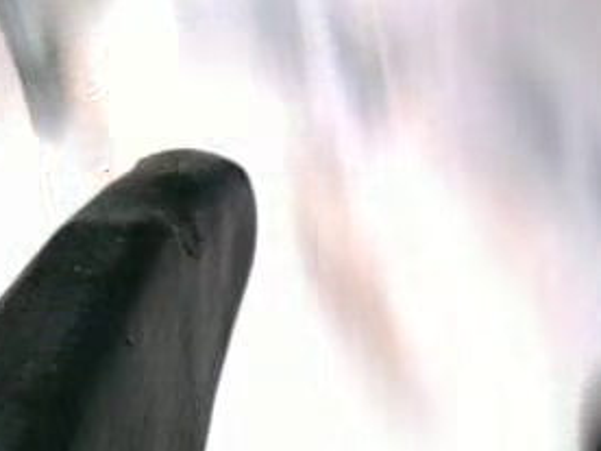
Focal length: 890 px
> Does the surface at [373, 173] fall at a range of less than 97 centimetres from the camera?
yep
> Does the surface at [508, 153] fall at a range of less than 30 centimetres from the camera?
nope
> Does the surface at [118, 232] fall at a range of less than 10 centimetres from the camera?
yep
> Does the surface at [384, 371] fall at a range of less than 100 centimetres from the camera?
yep
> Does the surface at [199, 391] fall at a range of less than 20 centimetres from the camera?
yep
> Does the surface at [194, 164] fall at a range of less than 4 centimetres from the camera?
nope
